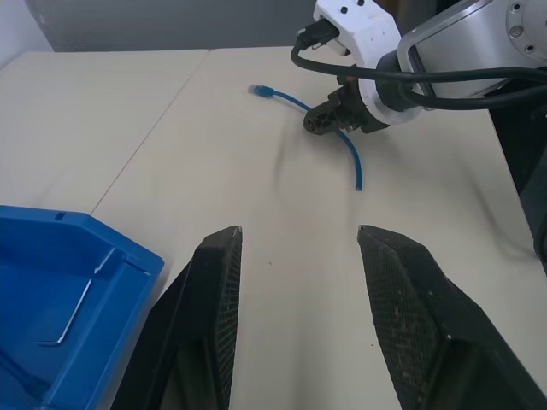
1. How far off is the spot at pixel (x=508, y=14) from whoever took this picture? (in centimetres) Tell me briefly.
The depth of the spot at pixel (x=508, y=14) is 18.4 cm.
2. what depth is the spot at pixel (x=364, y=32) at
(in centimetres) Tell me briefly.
In camera coordinates, the spot at pixel (x=364, y=32) has a depth of 24.0 cm.
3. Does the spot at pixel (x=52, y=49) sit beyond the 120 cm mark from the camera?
No.
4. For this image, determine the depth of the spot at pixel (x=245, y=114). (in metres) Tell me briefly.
Measured from the camera, the spot at pixel (x=245, y=114) is 0.424 m away.
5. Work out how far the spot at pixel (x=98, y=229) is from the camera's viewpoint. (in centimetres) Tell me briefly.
From where the picture was taken, the spot at pixel (x=98, y=229) is about 22.5 cm away.
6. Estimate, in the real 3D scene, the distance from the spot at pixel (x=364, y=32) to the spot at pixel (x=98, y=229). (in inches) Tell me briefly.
From the spot at pixel (x=364, y=32) to the spot at pixel (x=98, y=229) it is 9.1 in.
